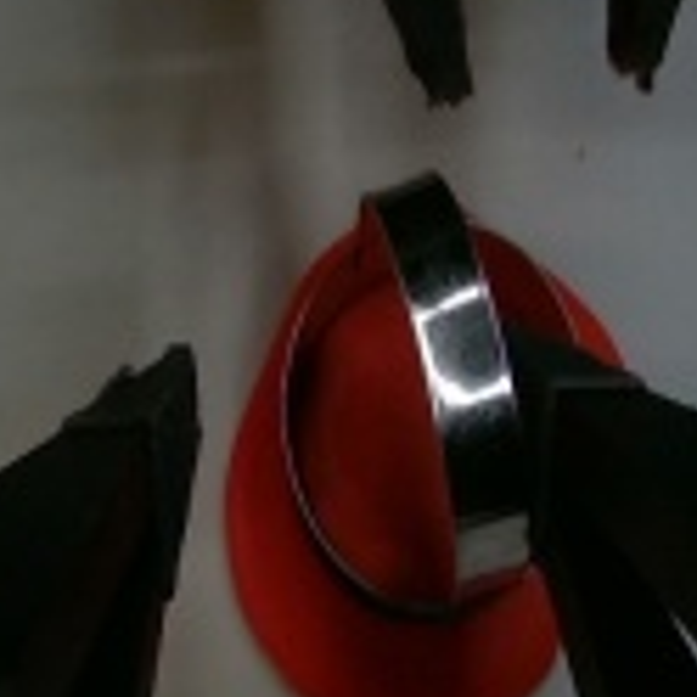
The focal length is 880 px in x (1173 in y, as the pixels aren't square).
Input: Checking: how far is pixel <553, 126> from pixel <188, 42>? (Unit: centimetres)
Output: 9.6 cm
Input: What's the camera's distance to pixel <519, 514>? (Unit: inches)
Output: 5.2 in
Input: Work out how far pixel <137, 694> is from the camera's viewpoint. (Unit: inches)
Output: 4.4 in
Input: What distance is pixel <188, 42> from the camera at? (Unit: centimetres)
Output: 22.8 cm
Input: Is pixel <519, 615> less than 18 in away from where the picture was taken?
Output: yes
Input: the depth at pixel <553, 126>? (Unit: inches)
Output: 8.8 in
